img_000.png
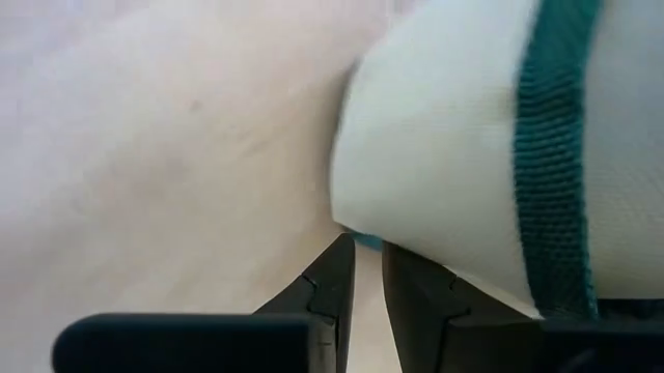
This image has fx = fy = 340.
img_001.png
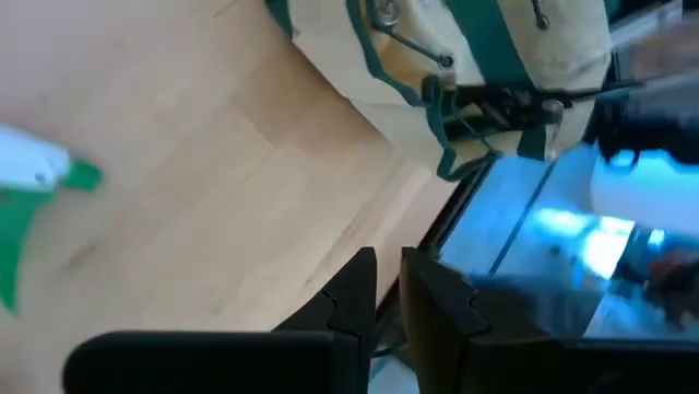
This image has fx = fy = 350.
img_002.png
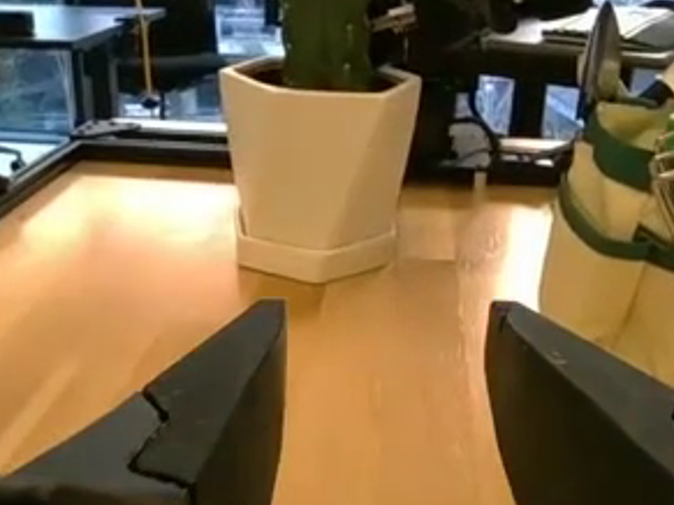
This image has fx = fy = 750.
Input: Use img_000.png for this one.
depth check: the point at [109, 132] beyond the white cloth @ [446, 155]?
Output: yes
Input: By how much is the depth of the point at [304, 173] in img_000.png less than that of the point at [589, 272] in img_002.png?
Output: 24.6 cm
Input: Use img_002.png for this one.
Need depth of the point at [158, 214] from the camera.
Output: approximately 65.2 cm
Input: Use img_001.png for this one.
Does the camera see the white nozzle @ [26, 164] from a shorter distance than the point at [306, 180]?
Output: yes
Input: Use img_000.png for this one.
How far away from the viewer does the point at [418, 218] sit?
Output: approximately 8.8 cm
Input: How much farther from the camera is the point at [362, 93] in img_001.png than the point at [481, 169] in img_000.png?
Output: 14.7 cm
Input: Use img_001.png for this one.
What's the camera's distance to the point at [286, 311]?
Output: approximately 28.5 cm
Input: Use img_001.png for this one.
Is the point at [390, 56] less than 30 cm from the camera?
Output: yes
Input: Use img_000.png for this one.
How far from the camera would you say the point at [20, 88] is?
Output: approximately 9.2 cm
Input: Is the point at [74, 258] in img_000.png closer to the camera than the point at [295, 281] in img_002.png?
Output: yes
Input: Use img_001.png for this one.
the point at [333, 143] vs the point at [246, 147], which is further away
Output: the point at [333, 143]
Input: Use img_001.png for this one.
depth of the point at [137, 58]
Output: approximately 19.1 cm
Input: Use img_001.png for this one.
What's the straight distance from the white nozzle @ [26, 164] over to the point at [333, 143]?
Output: approximately 18.4 cm
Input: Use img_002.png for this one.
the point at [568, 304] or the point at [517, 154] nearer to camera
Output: the point at [568, 304]
